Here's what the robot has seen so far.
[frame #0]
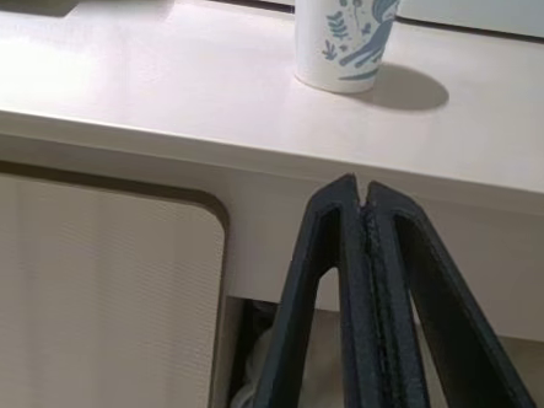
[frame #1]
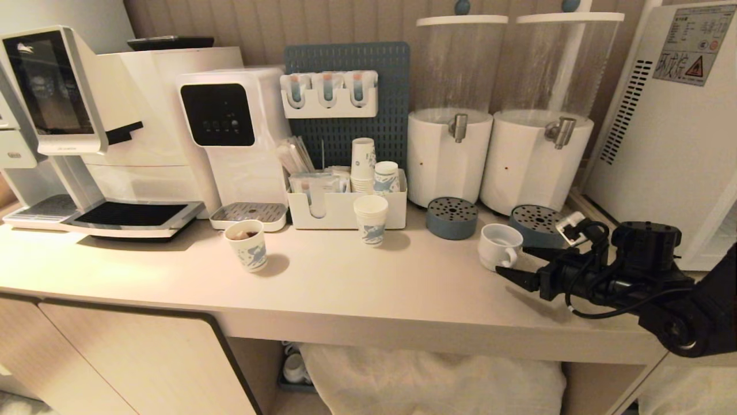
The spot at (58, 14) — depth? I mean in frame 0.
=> 0.545 meters
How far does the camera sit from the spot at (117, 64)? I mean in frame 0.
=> 0.489 meters
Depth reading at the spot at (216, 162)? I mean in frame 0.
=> 0.425 meters
